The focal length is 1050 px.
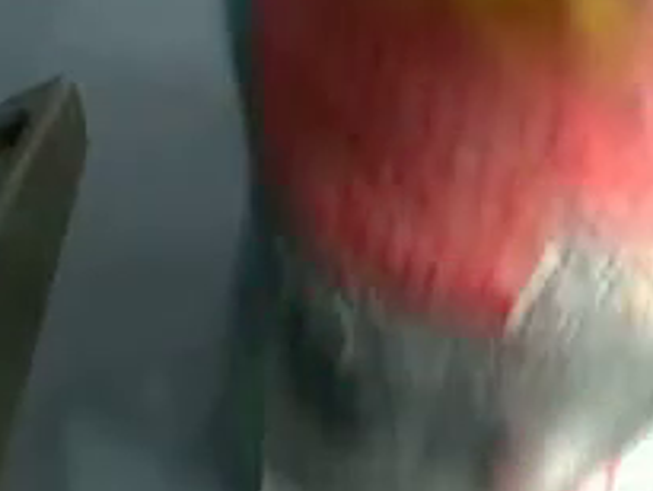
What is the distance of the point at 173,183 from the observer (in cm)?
24.0

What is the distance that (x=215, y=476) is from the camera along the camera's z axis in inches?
8.36

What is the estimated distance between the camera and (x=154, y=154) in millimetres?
243

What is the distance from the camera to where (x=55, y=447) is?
214 mm

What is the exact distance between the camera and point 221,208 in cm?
23.7

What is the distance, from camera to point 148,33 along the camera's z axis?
0.26 metres

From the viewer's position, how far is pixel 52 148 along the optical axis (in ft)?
0.39

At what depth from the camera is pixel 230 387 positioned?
22.0cm

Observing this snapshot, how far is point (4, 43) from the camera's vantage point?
255mm

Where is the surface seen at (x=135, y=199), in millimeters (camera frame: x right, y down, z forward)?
(-41, -10, 238)
